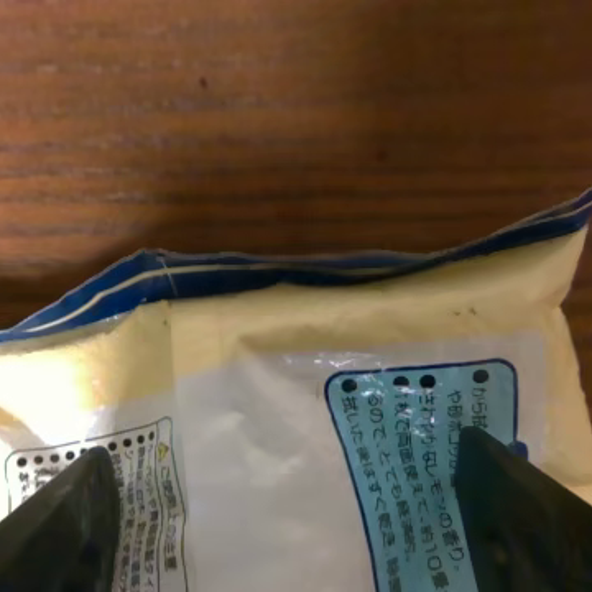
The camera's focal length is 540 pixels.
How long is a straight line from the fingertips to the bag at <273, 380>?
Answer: 19 mm
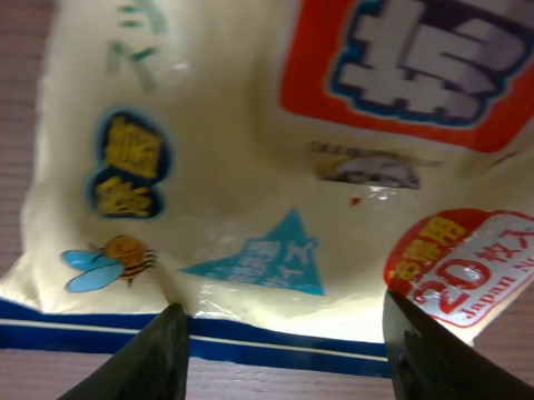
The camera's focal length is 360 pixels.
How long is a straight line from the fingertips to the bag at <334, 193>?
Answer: 40 mm
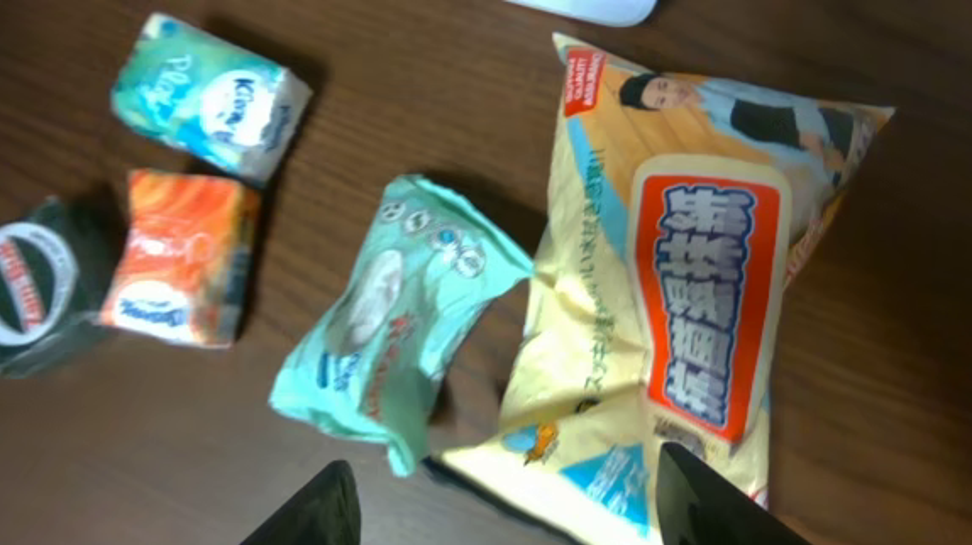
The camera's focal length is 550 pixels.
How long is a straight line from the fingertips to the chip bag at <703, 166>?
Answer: 133 mm
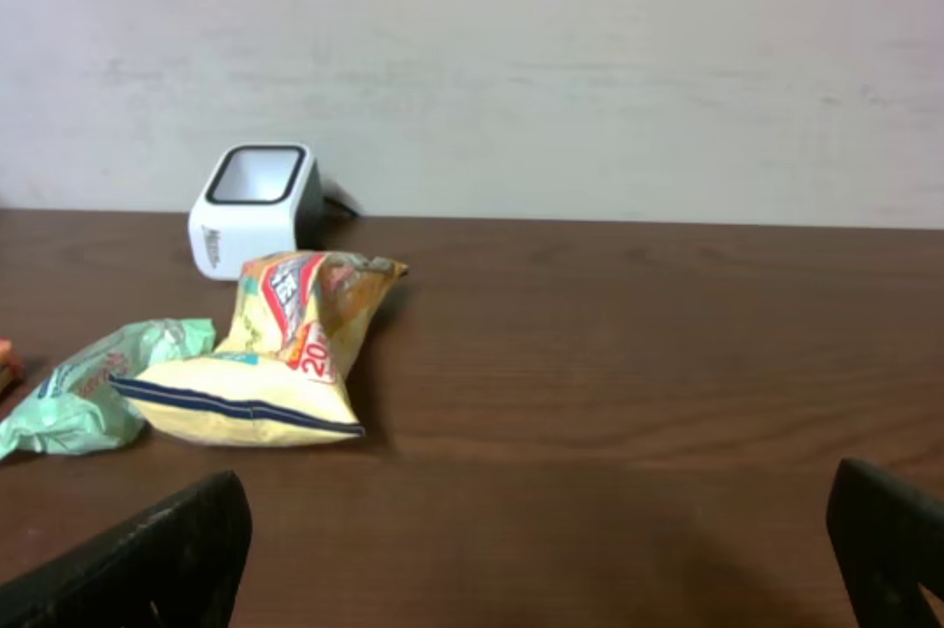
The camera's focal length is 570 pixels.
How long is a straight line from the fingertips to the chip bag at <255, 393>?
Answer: 238 mm
